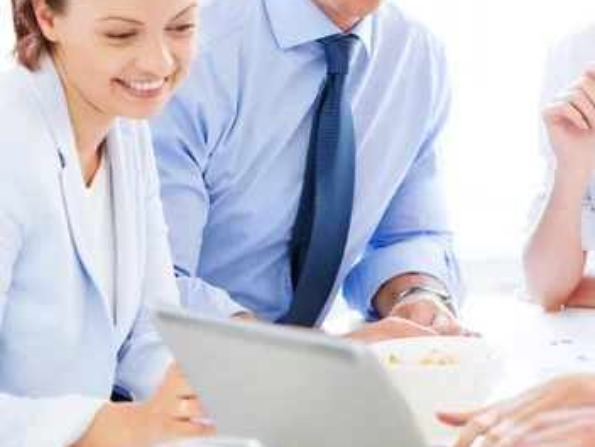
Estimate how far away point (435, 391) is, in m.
1.688
